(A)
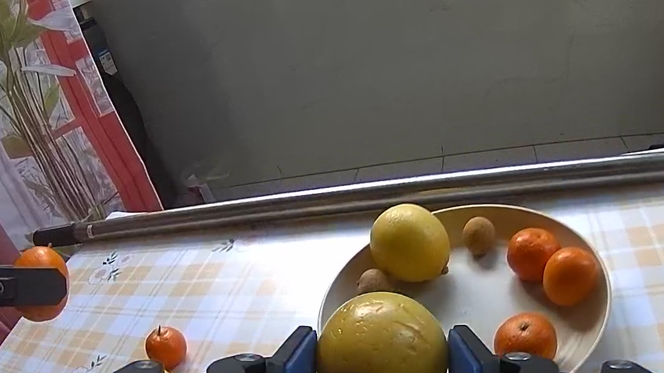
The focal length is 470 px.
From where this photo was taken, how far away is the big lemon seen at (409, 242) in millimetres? The big lemon seen at (409, 242) sits about 327mm away.
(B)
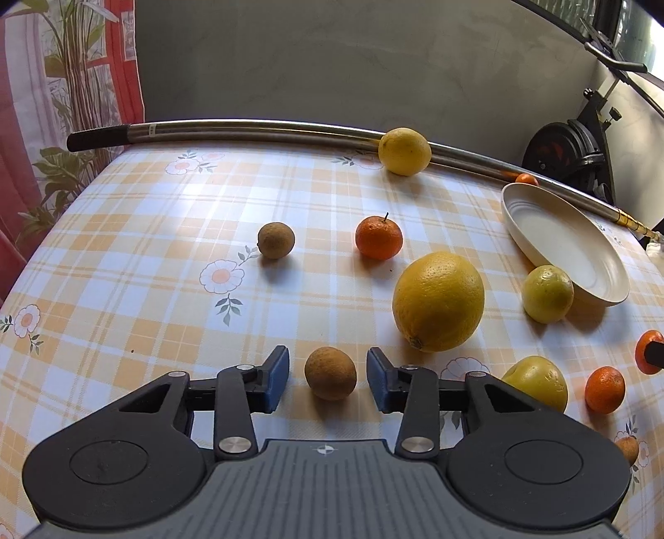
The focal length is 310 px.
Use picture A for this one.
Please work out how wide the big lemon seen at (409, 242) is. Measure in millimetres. About 58mm across.
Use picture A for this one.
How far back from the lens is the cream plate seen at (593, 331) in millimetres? Estimated at 251mm.
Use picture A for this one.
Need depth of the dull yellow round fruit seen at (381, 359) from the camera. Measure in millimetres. Estimated at 118mm.
